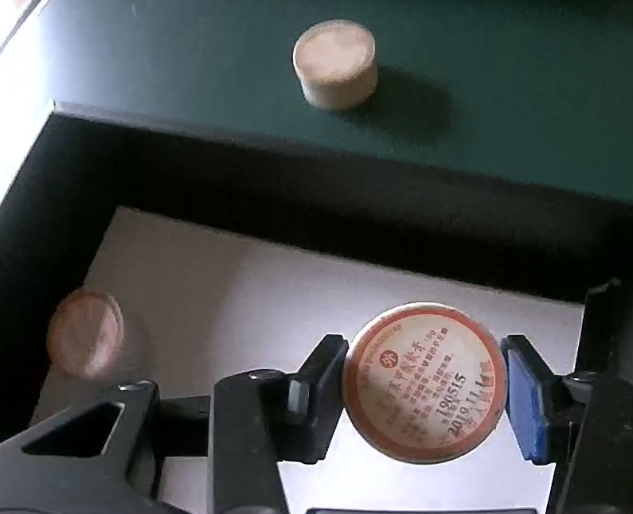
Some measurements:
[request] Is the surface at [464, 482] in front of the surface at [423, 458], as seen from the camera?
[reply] No.
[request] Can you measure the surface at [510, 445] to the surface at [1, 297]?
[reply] 8.4 inches.
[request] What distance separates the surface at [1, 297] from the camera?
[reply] 9.1 inches.
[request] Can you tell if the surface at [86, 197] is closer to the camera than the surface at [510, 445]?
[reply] No.
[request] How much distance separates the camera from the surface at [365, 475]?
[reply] 8.2 inches.
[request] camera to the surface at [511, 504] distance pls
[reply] 7.6 inches.
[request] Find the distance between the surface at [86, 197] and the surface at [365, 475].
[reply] 6.9 inches.
